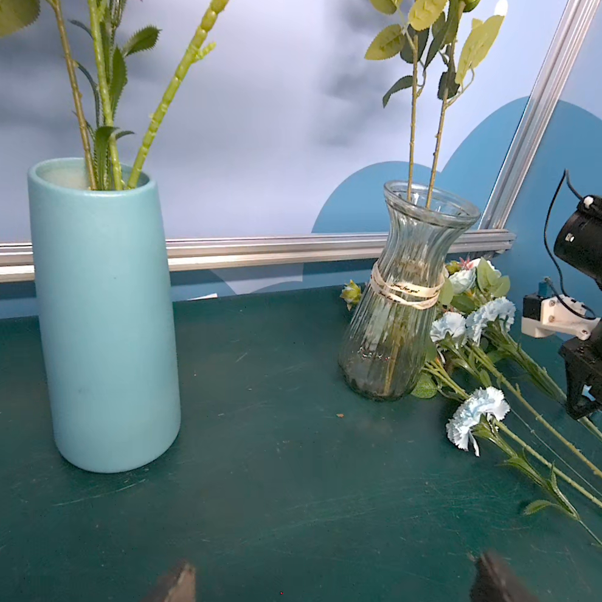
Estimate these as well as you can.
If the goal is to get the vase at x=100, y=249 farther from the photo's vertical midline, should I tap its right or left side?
right
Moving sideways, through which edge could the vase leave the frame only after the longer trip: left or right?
right
